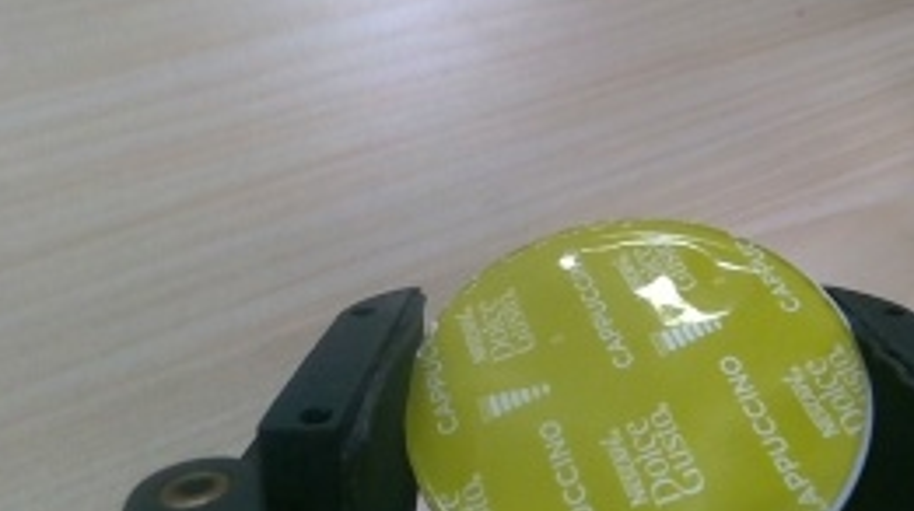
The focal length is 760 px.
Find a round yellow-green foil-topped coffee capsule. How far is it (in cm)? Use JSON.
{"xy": [642, 400], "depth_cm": 7.6}
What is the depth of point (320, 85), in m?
0.202
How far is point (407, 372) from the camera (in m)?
0.086
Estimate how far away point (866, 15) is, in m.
0.247
